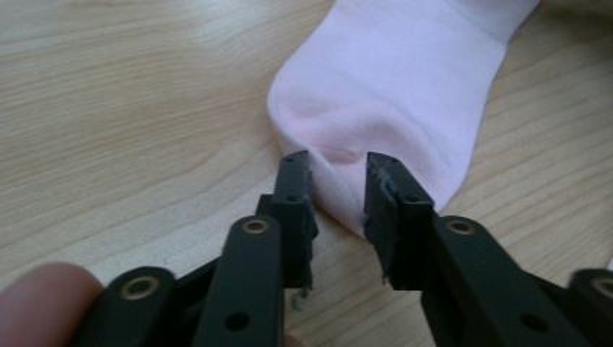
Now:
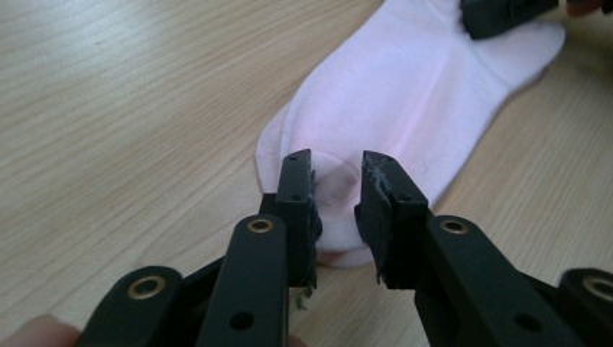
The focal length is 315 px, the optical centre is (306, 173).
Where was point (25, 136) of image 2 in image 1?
out of view
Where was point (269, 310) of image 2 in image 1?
on the gripper
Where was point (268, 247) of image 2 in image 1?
on the gripper
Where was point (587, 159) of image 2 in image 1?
out of view
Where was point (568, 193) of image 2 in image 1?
out of view
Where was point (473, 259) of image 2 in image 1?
on the gripper
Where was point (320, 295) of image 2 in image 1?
moved
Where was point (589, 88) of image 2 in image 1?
out of view
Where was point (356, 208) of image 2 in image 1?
moved
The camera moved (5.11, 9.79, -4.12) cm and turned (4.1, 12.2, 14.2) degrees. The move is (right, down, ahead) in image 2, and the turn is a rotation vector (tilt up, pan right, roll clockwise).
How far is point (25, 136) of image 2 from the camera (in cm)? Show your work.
In image 1: out of view, so can't triangulate
Depth by eye: about 11.2 cm
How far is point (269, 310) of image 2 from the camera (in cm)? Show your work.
In image 1: it moves with the camera, so can't triangulate
Depth by eye: about 5.0 cm
